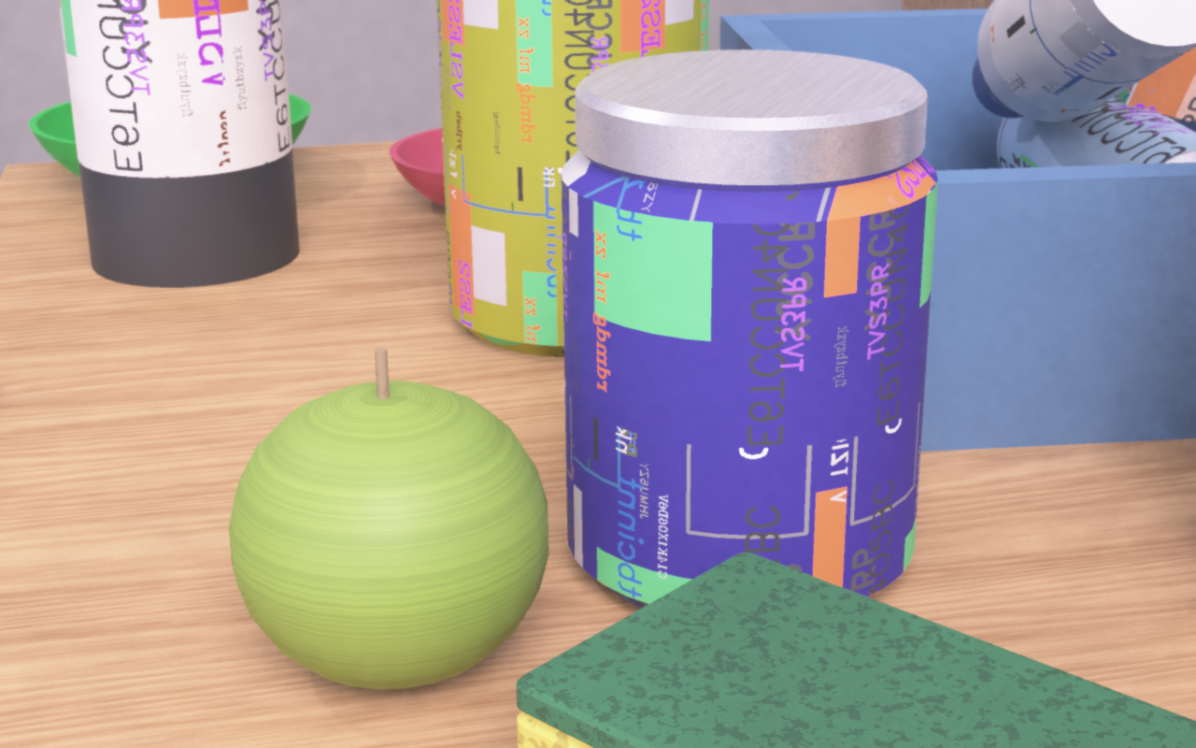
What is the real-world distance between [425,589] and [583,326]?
0.073 metres

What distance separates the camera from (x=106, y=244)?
61.1 centimetres

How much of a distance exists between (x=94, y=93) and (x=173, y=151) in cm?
3.3

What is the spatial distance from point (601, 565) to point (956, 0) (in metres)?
3.175

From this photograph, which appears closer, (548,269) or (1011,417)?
(1011,417)

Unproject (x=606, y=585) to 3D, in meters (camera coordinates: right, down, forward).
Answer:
(0.002, 0.047, 0.387)

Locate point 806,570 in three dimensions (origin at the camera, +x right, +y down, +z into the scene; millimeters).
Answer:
(45, 42, 371)

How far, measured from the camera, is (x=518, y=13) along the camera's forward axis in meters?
0.498

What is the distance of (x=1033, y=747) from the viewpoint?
280mm

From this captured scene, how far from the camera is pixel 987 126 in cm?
69.6

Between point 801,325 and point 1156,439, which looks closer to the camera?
point 801,325

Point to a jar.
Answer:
(746, 317)

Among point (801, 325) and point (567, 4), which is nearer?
point (801, 325)

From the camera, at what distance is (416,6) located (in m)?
3.975

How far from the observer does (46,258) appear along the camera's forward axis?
0.642 meters

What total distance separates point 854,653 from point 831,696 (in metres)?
0.015

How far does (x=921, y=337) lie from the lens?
37.5 centimetres

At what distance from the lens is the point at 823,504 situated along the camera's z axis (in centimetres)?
36.6
